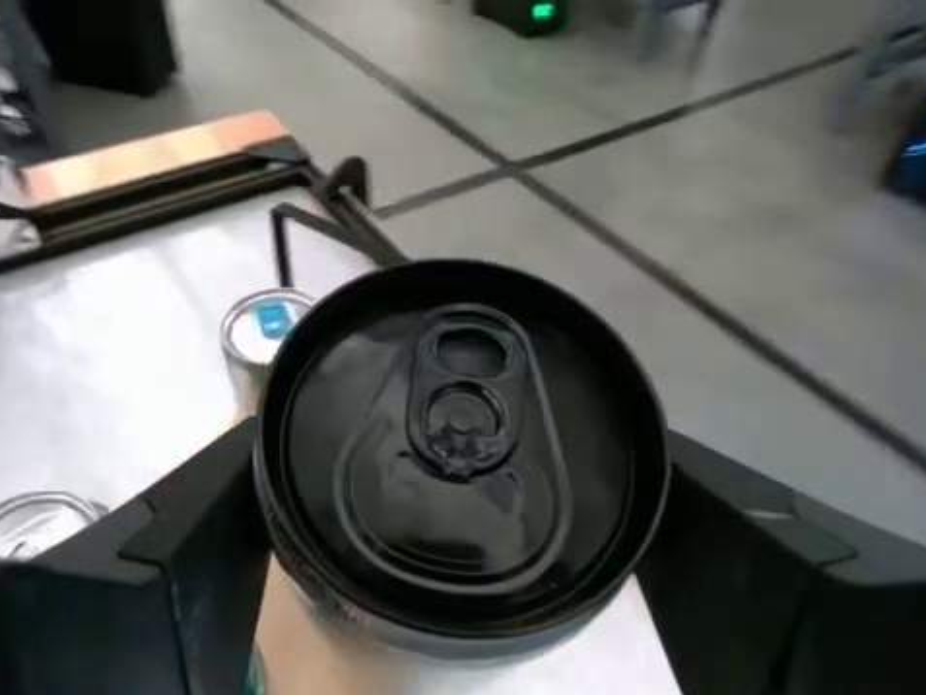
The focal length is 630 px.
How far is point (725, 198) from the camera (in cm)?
233.3
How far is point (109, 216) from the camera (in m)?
0.651
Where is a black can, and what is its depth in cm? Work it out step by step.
Location: (463, 463)
Edges: (263, 403), (658, 516)
Apparent size = sqrt((658 - 263)^2 + (516 - 403)^2) = 411 px
Real size ≈ 5.7 cm
Depth = focal length * real size / apparent size = 630 * 5.7 / 411 = 8.7 cm
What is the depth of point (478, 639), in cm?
7.6
